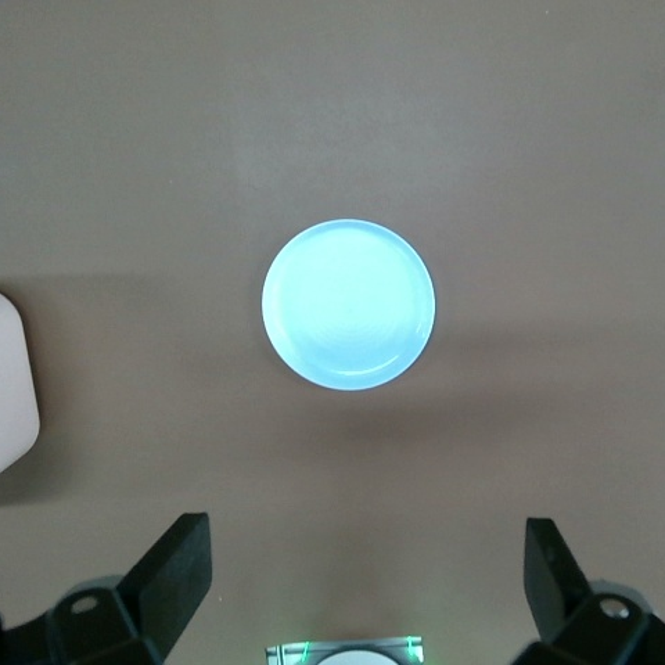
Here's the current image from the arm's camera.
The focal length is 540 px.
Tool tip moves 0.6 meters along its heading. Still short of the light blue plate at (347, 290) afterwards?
no
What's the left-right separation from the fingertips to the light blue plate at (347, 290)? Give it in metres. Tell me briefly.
About 0.052 meters to the left, I think.
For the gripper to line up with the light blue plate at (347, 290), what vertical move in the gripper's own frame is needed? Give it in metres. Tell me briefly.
It's 0.059 meters up.
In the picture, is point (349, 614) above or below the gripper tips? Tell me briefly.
Point (349, 614) appears below the gripper tips in the picture.
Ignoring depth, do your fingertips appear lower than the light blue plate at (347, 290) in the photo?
Yes.
